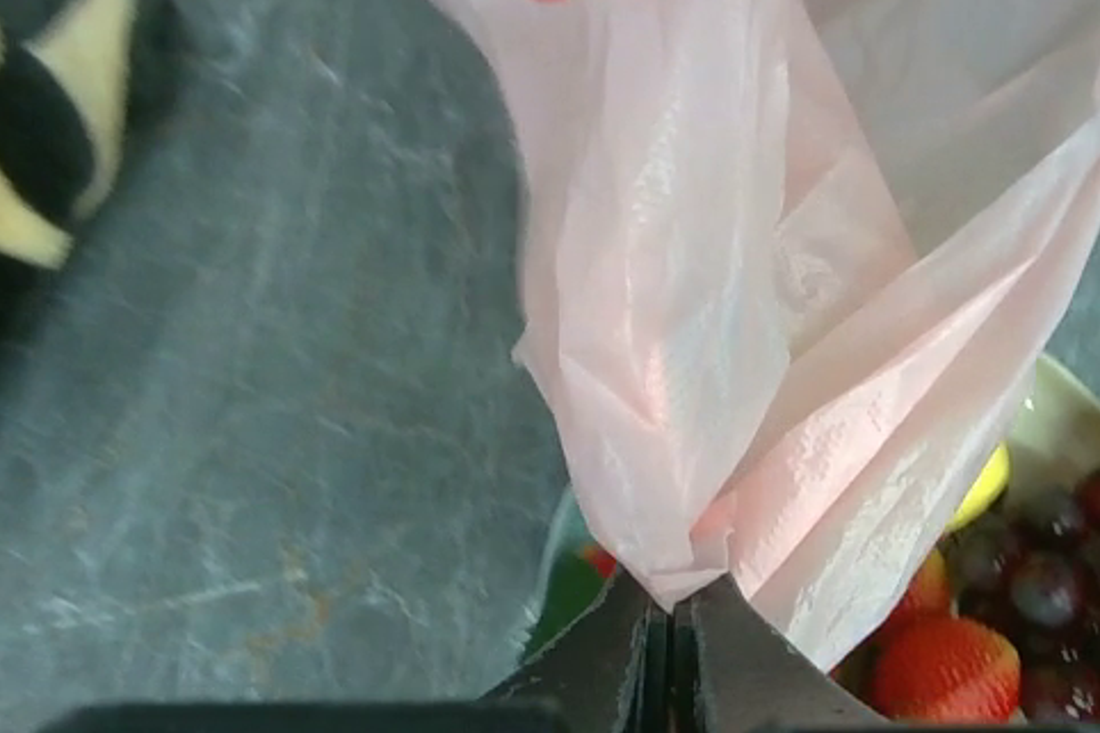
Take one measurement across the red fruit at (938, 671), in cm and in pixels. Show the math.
Physical size ~ 3.7 cm
Endpoints: (875, 671), (1018, 671)
Apparent size = 1018 - 875 = 143 px
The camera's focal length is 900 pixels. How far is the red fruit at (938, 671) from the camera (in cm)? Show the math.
Distance = focal length * physical size / apparent size = 900 * 3.7 / 143 = 23.3 cm
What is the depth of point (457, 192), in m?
0.290
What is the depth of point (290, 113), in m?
0.286
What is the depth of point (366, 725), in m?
0.034
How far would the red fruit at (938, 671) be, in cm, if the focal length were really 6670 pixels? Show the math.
Distance = focal length * physical size / apparent size = 6670 * 3.7 / 143 = 172.6 cm
